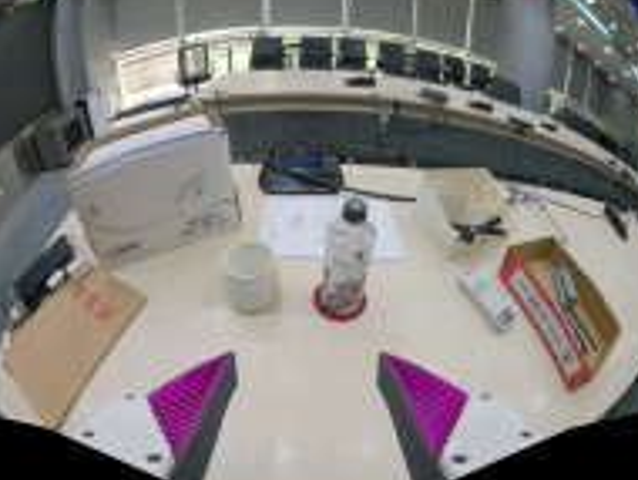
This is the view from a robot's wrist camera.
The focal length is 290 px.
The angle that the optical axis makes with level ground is 41 degrees.
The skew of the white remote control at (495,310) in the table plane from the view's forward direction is 29 degrees.
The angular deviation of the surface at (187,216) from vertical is 3 degrees.
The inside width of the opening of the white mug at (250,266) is 0.076m.
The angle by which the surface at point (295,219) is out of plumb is 90 degrees.
